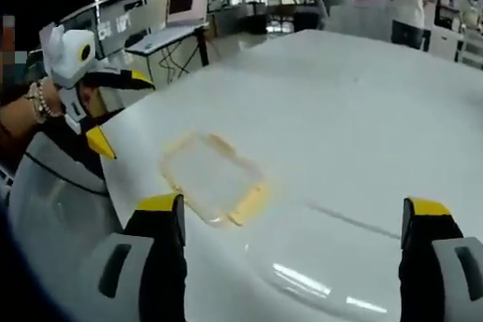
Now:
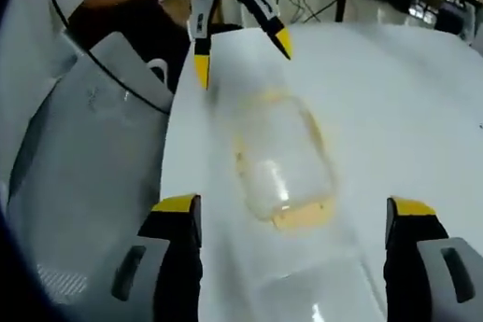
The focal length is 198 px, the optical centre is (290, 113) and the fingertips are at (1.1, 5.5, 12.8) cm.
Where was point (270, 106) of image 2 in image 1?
[179, 151]
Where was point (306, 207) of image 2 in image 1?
[249, 195]
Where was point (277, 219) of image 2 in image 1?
[233, 216]
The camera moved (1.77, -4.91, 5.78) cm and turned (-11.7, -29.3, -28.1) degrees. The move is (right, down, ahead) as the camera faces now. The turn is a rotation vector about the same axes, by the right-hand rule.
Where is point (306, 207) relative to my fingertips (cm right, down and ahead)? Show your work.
In image 1: (249, 195)
Lens distortion: small
Without the rotation = (249, 195) rotated by (11.7, 29.3, 28.1) degrees = (326, 148)
Parallax in y = 148 − 207 = -59 px
Pixels from centre = 148 − 113 = 35 px
Depth = (focal length × move down − pixels from centre × move ahead) / parallax = (198 × (-4.91) − 35 × 5.78) / (-59) = (-972.18 − 202.3) / (-59) = -1174.48 / (-59) = 19.9 cm
Right of the camera ≈ 1.7 cm
Down from the camera ≈ 10.4 cm
Offset = (right, down, depth) − fingertips = (1.7, 10.4, 19.9) − (1.1, 5.5, 12.8) = (0.6, 4.9, 7.1) cm
If I closed now, would that point be between the fingertips? no
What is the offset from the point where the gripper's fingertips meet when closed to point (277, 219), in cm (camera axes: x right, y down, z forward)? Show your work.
In image 1: (233, 216)
Lens distortion: large, but it mostly cancels out here
Without the rotation = (233, 216) rotated by (11.7, 29.3, 28.1) degrees = (305, 155)
Parallax in y = 155 − 219 = -64 px
Pixels from centre = 155 − 113 = 42 px
Depth = (focal length × move down − pixels from centre × move ahead) / parallax = (198 × (-4.91) − 42 × 5.78) / (-64) = (-972.18 − 242.76) / (-64) = -1214.94 / (-64) = 19.0 cm
Right of the camera ≈ -1.4 cm
Down from the camera ≈ 11.4 cm
Offset = (right, down, depth) − fingertips = (-1.4, 11.4, 19.0) − (1.1, 5.5, 12.8) = (-2.5, 5.9, 6.2) cm
If I closed now, would that point be between the fingertips? no
